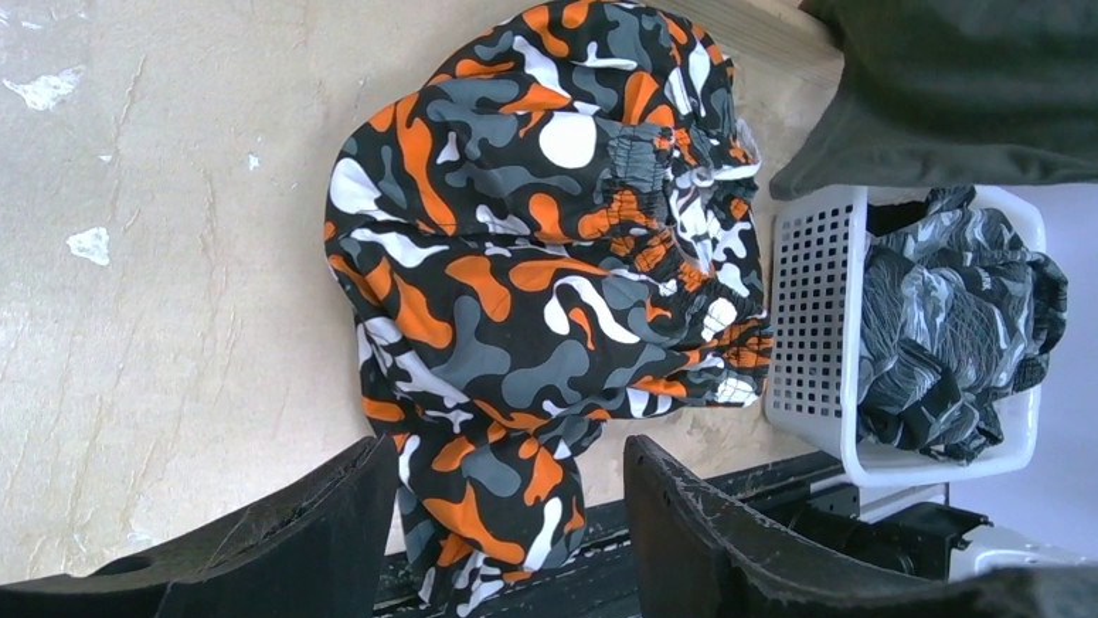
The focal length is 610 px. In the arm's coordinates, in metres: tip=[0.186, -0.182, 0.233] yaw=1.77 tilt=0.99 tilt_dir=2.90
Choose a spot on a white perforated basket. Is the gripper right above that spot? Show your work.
White perforated basket: pixel (821, 237)
Spot straight below the gripper: (304, 399)
Gap right in the image ≈ 0.376 m
Gap up in the image ≈ 0.120 m
Image right, in the arm's axes = (cos(yaw), sin(yaw)) = (cos(1.77), sin(1.77)) = (-0.198, 0.980)
Image up, in the arm's axes = (-sin(yaw), cos(yaw)) = (-0.980, -0.198)
Move = gap right × image right + gap up × image up = 0.376 × (-0.198, 0.980) + 0.120 × (-0.980, -0.198) = (-0.192, 0.345) m
Goal = tip + move = (0.186, -0.182) + (-0.192, 0.345) = (-0.006, 0.163) m
Length of the move = √((-0.192)² + 0.345²) = 0.395 m
Lined up (within 0.02 m)? 0.395 ≥ 0.02, so no
